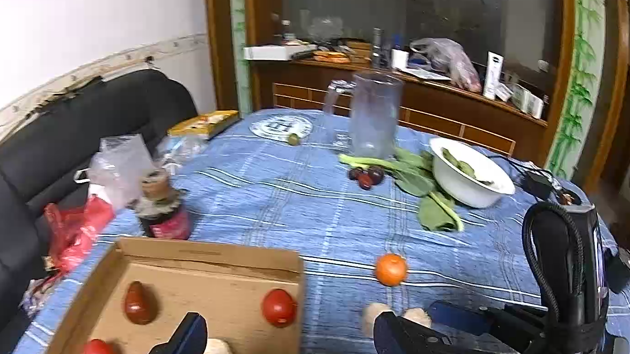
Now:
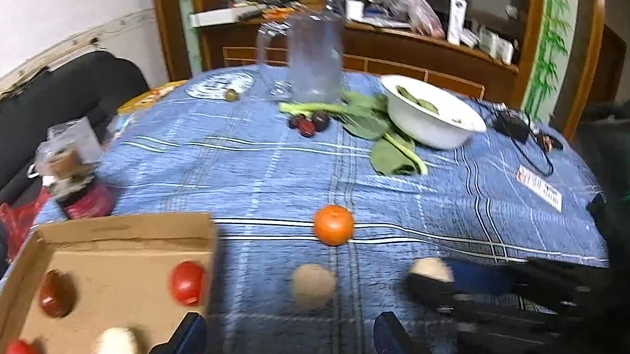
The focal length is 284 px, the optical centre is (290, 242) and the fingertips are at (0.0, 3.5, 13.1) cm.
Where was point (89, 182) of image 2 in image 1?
[176, 207]
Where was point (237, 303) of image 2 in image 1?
[315, 327]
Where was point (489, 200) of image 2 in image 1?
[512, 254]
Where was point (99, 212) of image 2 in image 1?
[181, 234]
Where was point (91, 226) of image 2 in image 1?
[180, 247]
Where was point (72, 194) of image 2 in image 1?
[161, 215]
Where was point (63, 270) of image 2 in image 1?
[144, 282]
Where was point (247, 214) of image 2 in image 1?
[321, 254]
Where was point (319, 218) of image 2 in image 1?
[380, 263]
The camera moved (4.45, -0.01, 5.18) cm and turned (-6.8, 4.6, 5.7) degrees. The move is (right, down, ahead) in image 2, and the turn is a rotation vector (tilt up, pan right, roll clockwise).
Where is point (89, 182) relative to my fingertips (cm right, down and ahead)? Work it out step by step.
Same point in image 1: (176, 207)
Lens distortion: too large to triangulate
Estimated depth ≈ 21.9 cm
Right of the camera ≈ -19.4 cm
Down from the camera ≈ -5.8 cm
From the fingertips = (right, down, depth) − fingertips = (-19.4, -5.8, 21.9) − (0.0, 3.5, 13.1) = (-19.4, -9.3, 8.8) cm
Would the fingertips close on that exact spot? no
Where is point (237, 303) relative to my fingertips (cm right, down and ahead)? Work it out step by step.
Same point in image 1: (315, 327)
Lens distortion: small
With the camera's turn undone = (315, 327) rotated by (6.8, -4.6, -5.7) degrees = (298, 289)
Disparity in x = 298 − 237 = 61 px
Pixels from centre = 298 − 290 = 8 px
Depth = (focal length × move right − pixels from centre × move ahead) / disparity = (284 × 4.45 − 8 × 5.18) / 61 = (1263.8 − 41.44) / 61 = 1222.36 / 61 = 20.0 cm
Right of the camera ≈ -3.8 cm
Down from the camera ≈ 4.5 cm
From the fingertips = (right, down, depth) − fingertips = (-3.8, 4.5, 20.0) − (0.0, 3.5, 13.1) = (-3.8, 1.0, 6.9) cm
Would the fingertips close on that exact spot? no
